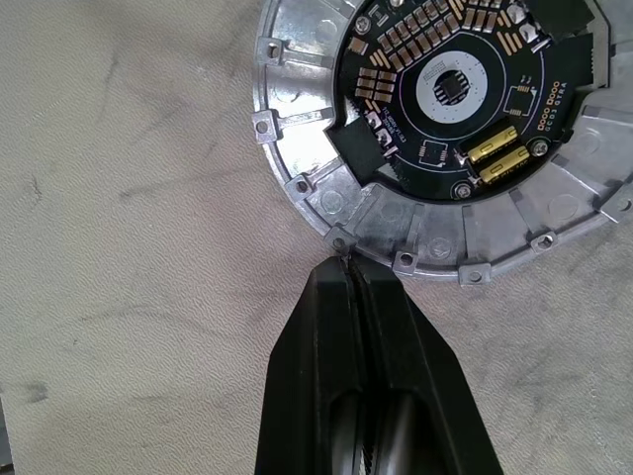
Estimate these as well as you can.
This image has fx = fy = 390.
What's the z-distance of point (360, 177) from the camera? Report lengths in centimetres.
approx. 9.8cm
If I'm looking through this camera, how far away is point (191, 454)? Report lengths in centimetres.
approx. 11.2cm
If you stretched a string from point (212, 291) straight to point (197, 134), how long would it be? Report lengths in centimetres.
approx. 4.6cm
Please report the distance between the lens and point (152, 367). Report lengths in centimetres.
approx. 11.4cm
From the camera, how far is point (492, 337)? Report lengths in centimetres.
approx. 10.5cm
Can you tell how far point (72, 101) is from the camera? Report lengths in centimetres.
approx. 11.5cm
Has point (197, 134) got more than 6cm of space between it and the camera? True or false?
true
